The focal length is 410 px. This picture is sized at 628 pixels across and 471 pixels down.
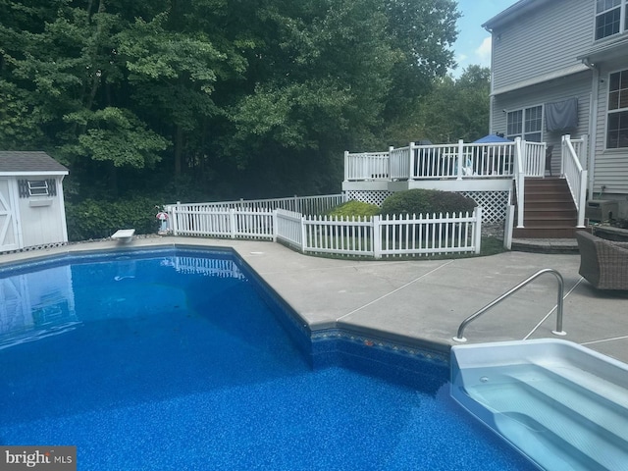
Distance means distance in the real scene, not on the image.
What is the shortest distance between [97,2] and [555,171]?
16.3 meters

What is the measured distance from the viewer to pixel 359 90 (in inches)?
597

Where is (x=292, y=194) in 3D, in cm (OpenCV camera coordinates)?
(-99, -190, 1917)

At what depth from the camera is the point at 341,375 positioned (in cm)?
466

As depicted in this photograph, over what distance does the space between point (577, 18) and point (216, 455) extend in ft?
47.6

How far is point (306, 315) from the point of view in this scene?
5289 mm

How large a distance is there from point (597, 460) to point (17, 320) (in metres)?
8.03

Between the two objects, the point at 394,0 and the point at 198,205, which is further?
the point at 394,0

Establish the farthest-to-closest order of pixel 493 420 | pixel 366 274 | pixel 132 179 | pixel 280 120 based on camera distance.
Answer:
pixel 132 179, pixel 280 120, pixel 366 274, pixel 493 420

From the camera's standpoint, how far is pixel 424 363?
4434 mm

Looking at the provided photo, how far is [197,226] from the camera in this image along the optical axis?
13.5 meters

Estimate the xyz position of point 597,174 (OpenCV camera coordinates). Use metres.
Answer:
(7.62, -1.65, 11.05)

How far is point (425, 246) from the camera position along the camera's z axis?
8844 mm

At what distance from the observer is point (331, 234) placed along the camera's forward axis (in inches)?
371

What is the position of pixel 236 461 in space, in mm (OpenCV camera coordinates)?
(-614, 1803, 3271)

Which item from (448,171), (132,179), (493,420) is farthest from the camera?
(132,179)

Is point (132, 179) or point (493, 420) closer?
point (493, 420)

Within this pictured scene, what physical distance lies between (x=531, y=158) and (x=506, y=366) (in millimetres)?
8565

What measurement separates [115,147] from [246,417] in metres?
11.8

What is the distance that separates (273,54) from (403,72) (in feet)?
28.7

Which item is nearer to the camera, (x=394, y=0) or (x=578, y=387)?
(x=578, y=387)

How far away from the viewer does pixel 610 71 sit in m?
10.6

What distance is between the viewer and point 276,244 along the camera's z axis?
37.4 ft
